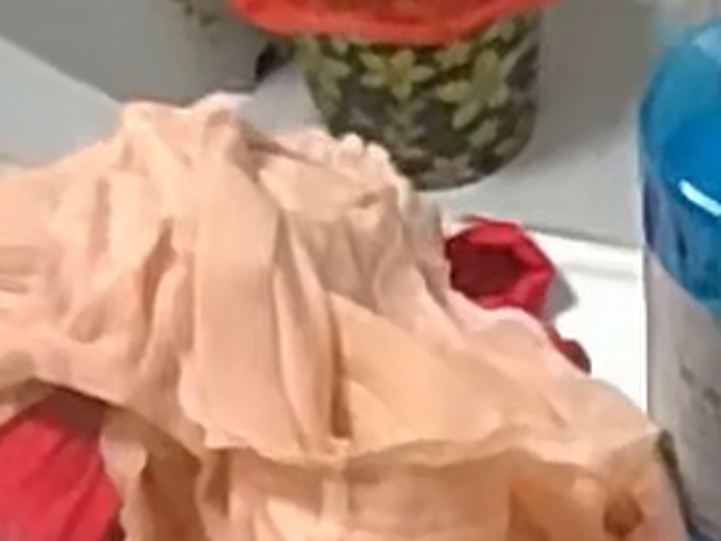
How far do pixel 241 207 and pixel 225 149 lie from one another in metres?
0.019

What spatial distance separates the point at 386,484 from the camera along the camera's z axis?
36.9 centimetres

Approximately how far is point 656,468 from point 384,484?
7.0cm

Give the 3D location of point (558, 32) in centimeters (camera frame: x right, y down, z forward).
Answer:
(19.6, -23.6, 193.5)

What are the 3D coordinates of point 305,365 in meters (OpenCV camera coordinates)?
(-0.012, 0.020, 0.417)

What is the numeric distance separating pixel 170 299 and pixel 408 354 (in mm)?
51

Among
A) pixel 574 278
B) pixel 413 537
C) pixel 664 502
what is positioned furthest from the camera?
pixel 574 278

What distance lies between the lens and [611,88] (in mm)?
1941

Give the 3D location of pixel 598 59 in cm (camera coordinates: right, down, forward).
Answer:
(23.5, -21.0, 193.1)

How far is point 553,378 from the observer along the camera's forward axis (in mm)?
424

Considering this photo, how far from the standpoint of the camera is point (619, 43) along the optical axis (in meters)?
1.910

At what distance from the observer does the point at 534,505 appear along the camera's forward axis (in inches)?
15.90

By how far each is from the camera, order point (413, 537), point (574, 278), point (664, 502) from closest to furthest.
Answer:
point (413, 537) < point (664, 502) < point (574, 278)

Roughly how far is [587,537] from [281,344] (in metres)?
0.076

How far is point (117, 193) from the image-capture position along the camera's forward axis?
1.462 feet

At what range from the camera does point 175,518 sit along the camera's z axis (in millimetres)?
446

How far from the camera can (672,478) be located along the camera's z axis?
1.352ft

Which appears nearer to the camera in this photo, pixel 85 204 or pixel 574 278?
pixel 85 204

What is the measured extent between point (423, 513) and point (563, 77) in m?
1.626

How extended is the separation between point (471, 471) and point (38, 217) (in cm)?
13.5

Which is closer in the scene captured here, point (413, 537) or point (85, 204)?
point (413, 537)

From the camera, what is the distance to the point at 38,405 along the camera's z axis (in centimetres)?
44.6
